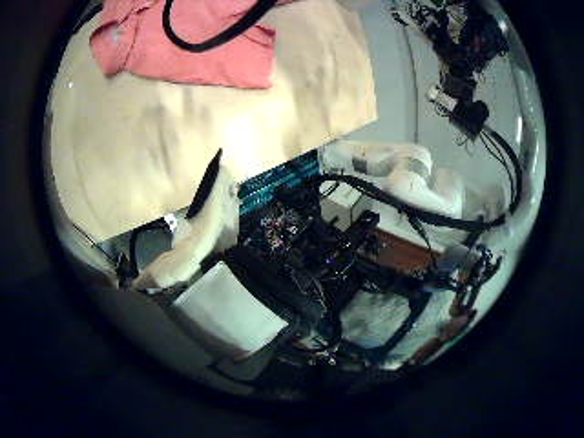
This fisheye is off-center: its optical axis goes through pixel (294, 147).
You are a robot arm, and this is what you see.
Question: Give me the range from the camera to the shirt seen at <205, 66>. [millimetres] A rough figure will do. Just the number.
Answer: 187

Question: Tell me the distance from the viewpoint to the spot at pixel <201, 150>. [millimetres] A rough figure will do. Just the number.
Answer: 220

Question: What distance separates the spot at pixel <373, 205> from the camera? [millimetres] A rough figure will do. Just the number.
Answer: 1314

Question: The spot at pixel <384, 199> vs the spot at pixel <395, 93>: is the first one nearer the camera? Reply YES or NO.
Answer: YES.

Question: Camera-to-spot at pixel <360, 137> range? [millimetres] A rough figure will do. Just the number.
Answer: 1198

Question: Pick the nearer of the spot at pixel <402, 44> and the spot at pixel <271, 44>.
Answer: spot at pixel <271, 44>

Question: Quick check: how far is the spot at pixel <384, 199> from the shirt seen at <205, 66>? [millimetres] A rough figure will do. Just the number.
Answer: 400

